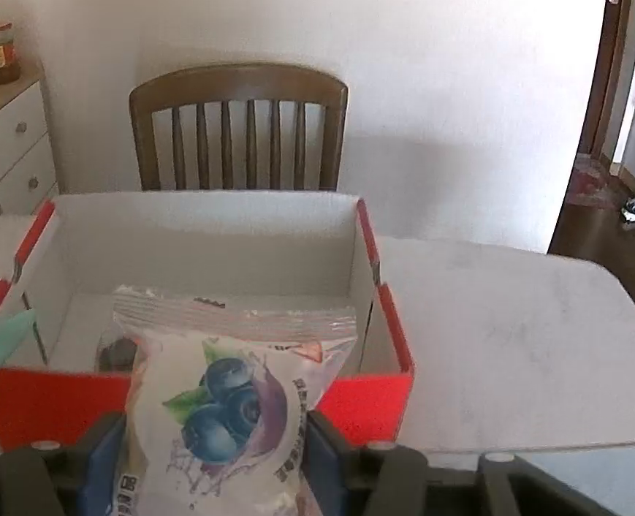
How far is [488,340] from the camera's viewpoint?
491mm

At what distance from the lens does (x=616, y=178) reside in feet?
9.075

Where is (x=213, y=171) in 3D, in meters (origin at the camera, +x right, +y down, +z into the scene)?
(-0.228, -0.195, 1.192)

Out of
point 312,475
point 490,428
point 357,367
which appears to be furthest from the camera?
point 357,367

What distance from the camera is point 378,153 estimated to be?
4.105 feet

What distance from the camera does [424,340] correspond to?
19.08 inches

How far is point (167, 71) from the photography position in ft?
3.668

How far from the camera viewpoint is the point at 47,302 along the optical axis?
0.418 meters

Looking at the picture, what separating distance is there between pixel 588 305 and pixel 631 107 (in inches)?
105.34

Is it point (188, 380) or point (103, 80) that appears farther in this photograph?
point (103, 80)

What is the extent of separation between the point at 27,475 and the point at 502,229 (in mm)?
1414

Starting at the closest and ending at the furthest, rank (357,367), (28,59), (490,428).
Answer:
(490,428) → (357,367) → (28,59)

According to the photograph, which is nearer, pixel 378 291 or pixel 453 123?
pixel 378 291

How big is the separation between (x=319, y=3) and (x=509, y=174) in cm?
60.8

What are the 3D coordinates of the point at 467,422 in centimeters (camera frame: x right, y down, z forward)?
(12.3, 12.7, 41.0)

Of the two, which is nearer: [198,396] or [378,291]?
[198,396]

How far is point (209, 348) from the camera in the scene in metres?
0.133

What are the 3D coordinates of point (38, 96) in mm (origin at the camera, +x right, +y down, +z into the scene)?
(-611, -378, 1071)

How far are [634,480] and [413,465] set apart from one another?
400 millimetres

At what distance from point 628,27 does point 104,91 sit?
9.068 ft

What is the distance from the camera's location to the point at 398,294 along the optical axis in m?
0.536

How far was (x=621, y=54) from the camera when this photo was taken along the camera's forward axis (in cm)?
257.3

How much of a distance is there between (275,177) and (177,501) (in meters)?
1.130
